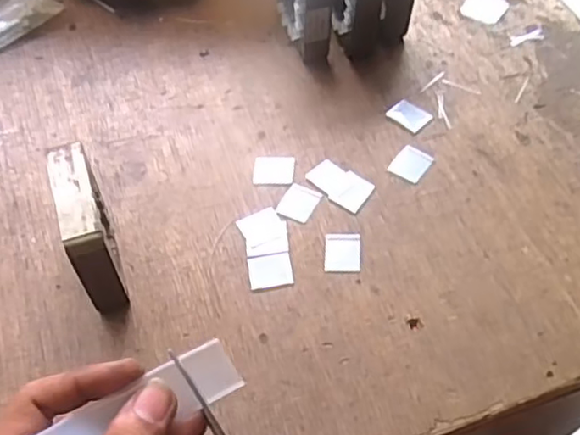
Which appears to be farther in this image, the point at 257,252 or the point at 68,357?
the point at 257,252

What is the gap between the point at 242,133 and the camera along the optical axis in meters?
0.459

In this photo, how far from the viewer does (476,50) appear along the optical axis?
0.509 meters

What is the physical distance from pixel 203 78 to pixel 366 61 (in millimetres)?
126

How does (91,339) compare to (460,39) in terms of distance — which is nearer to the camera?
(91,339)

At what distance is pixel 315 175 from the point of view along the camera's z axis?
43.6 cm

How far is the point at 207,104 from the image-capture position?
47.5cm

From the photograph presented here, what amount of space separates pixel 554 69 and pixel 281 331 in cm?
29.4

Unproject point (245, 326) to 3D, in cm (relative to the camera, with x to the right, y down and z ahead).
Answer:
(-2.6, 6.4, 37.5)

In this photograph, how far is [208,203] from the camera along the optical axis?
426 mm

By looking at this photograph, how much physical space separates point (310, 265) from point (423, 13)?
255 mm

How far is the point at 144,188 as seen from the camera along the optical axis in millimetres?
431

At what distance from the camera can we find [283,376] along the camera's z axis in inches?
14.10

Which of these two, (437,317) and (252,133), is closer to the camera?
(437,317)

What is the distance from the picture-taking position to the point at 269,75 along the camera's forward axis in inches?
19.33

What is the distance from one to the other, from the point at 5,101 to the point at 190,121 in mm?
143

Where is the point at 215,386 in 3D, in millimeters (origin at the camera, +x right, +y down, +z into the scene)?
(-34, 77, 290)

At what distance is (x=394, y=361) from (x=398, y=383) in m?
0.013

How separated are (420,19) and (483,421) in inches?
12.69

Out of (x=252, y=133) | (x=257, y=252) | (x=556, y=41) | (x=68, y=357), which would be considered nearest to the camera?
(x=68, y=357)

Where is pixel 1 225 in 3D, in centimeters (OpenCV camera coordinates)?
(-19.1, 0.5, 41.3)

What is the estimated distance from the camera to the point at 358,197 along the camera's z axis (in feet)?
1.398

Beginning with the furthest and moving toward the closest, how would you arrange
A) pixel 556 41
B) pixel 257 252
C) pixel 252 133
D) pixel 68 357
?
pixel 556 41 > pixel 252 133 > pixel 257 252 > pixel 68 357
